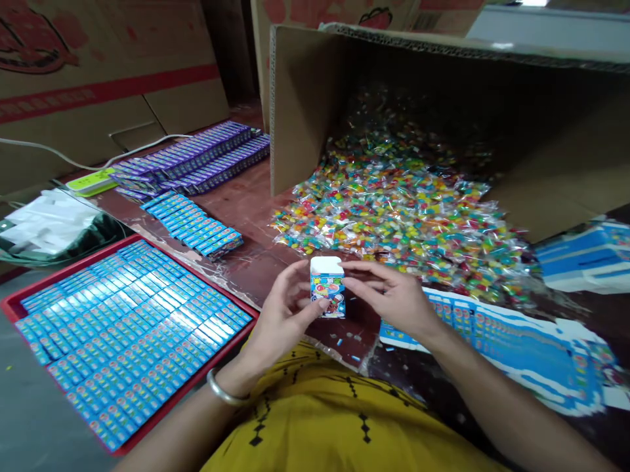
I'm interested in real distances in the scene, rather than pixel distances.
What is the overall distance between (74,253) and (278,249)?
858mm

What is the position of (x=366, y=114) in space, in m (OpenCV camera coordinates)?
(0.138, -0.448, 0.580)

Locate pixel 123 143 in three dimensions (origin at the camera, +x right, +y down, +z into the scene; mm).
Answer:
(-577, -369, 566)

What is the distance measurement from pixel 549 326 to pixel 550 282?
145mm

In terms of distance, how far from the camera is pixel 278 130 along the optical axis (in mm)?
325

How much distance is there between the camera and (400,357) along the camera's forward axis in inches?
13.25

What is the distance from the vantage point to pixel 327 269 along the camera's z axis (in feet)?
0.967

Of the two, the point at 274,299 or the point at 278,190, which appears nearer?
the point at 274,299

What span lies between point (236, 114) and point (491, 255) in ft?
3.571

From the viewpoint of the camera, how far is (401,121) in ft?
1.759

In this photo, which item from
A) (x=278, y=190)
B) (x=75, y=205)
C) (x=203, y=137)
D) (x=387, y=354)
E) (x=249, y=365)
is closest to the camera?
(x=249, y=365)

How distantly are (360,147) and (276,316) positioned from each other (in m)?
0.565

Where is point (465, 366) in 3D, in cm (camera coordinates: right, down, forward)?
(15.5, 18.0, 23.0)

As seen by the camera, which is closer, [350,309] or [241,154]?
[350,309]

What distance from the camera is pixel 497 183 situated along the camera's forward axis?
0.480 m

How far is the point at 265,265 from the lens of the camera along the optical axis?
40.9cm

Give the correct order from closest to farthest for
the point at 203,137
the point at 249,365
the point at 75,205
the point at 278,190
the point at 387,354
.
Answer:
the point at 249,365 < the point at 387,354 < the point at 278,190 < the point at 203,137 < the point at 75,205

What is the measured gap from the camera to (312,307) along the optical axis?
270mm

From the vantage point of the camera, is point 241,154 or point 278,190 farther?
point 241,154

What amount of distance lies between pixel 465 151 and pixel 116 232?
4.204 feet

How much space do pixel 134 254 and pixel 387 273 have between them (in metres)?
0.789

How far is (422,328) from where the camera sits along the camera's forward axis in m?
0.239

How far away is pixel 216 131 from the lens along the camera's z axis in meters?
0.557
